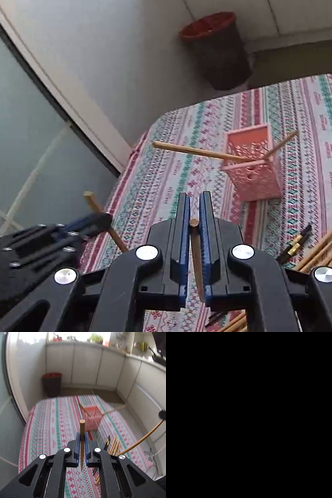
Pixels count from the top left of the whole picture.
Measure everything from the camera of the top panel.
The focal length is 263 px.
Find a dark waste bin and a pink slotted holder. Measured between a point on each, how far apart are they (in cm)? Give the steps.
Dark waste bin: pixel (218, 50), depth ≈ 105.2 cm
Pink slotted holder: pixel (253, 167), depth ≈ 36.8 cm
Offset in the image plane ≈ 40.7 cm
Depth offset = 105.2 - 36.8 = 68.4 cm
Straight-line distance = sqrt(offset in the image plane^2 + depth offset^2) = sqrt(40.7^2 + 68.4^2) = 79.6 cm
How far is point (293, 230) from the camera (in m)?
0.357
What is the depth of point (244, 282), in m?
0.067
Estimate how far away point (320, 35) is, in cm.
110.2
